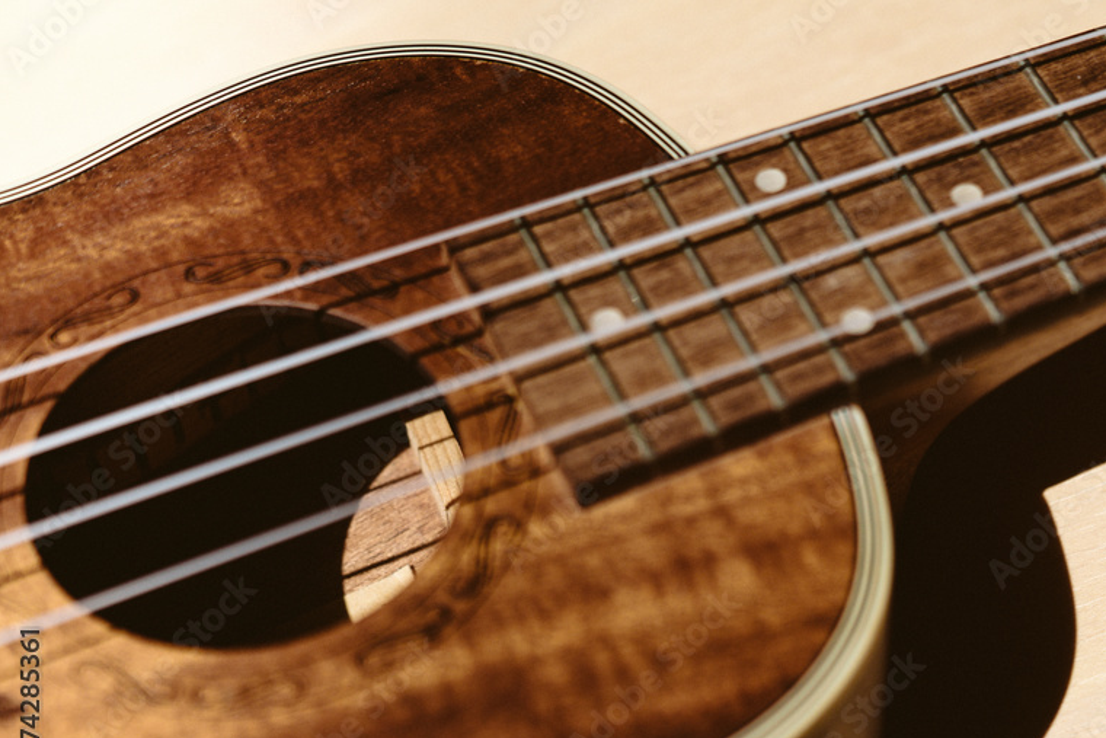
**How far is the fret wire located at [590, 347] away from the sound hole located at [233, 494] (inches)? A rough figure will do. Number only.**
3

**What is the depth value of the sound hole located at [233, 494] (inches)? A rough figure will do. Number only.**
8

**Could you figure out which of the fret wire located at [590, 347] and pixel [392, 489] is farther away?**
pixel [392, 489]

